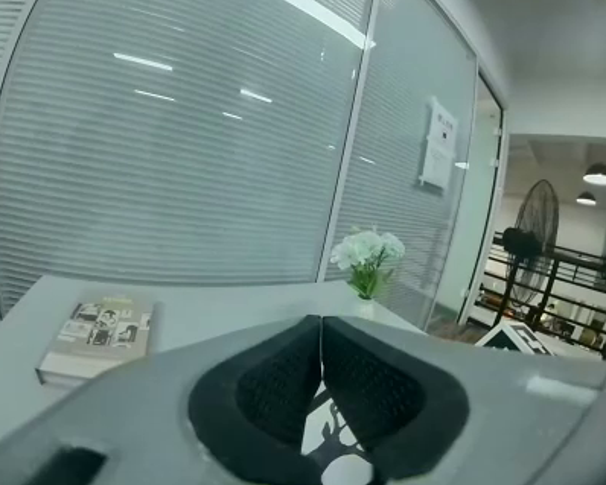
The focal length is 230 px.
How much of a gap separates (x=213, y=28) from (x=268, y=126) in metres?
0.333

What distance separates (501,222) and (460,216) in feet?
5.063

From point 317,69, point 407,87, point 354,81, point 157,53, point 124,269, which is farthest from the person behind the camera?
point 407,87

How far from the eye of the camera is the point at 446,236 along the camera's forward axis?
54.54 inches

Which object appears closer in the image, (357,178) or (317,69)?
(317,69)

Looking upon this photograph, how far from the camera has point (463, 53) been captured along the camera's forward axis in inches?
39.70

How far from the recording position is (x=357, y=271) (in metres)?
0.498

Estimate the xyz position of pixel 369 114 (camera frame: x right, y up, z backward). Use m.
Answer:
(0.259, 0.502, -0.793)

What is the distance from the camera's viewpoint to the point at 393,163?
0.935 meters

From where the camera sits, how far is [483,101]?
1379 millimetres

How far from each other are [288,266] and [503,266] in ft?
9.023

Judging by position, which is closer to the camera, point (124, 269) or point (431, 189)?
point (124, 269)

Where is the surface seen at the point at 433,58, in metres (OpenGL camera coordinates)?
(0.698, 0.979, -0.881)

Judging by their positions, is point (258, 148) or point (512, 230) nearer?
point (258, 148)

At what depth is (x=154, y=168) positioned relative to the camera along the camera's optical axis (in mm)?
525

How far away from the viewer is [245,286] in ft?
2.392

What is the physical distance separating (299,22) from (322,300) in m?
0.924

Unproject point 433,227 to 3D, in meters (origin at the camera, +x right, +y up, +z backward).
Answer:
(0.777, 0.075, -1.252)

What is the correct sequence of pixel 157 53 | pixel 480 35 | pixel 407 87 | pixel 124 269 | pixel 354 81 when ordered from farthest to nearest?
pixel 480 35 → pixel 407 87 → pixel 354 81 → pixel 124 269 → pixel 157 53

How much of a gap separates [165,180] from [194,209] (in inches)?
4.35

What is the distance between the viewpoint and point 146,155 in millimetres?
506

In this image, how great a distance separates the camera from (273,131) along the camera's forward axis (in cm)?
64.3

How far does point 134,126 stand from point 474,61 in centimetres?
205.8
